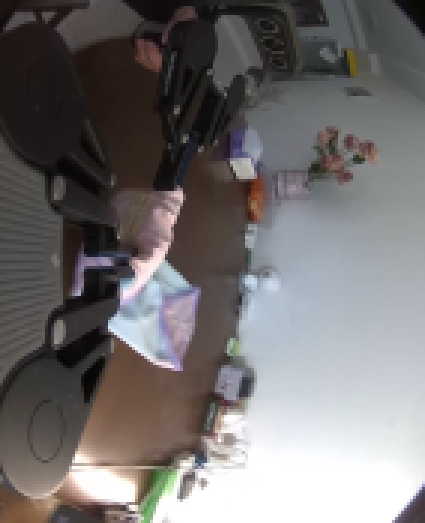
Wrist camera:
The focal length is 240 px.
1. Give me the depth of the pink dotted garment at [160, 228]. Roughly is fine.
about 15 centimeters
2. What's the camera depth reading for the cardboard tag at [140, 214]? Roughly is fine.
about 15 centimeters
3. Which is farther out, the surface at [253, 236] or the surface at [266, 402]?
the surface at [253, 236]
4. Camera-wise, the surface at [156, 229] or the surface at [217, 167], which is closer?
the surface at [156, 229]
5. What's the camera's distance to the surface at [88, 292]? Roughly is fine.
about 9 centimeters
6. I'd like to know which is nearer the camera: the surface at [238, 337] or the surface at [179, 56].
the surface at [179, 56]
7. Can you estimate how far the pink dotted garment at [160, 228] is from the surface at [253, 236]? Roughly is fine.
about 72 centimeters
